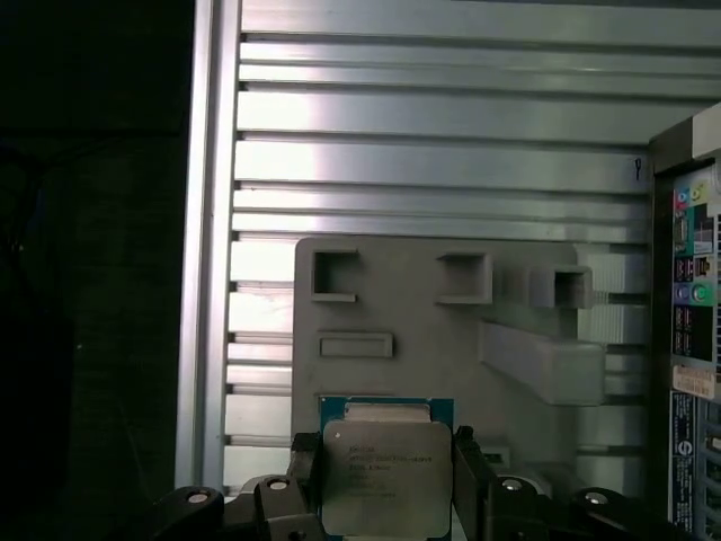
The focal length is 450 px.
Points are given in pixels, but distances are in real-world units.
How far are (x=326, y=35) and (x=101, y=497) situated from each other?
132.8cm

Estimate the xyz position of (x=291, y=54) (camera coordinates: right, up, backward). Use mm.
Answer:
(-54, 177, -356)

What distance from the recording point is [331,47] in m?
0.356

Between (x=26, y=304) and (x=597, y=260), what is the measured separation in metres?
1.359

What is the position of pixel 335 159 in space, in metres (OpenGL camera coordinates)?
(-0.018, 0.091, -0.353)

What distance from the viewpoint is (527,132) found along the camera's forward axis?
0.353 m

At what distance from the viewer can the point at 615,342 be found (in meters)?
0.348

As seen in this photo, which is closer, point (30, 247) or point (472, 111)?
point (472, 111)

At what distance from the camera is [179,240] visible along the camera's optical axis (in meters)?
1.207

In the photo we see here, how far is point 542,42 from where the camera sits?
1.164 feet

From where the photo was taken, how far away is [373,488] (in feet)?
0.482

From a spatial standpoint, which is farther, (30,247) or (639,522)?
(30,247)

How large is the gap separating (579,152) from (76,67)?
135.9 cm

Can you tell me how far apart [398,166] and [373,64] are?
0.277ft

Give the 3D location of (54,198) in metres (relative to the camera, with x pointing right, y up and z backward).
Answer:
(-0.831, 0.209, -1.211)

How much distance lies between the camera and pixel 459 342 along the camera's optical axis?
342 millimetres

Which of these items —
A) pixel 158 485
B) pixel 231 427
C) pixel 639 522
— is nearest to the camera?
pixel 639 522

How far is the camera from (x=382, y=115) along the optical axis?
13.94 inches

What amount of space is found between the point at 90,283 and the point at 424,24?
117.4 cm

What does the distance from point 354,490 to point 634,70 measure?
0.384m

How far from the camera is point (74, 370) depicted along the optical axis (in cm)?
119.5

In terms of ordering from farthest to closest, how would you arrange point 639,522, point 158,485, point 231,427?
point 158,485
point 231,427
point 639,522

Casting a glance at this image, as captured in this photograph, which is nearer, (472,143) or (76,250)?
(472,143)
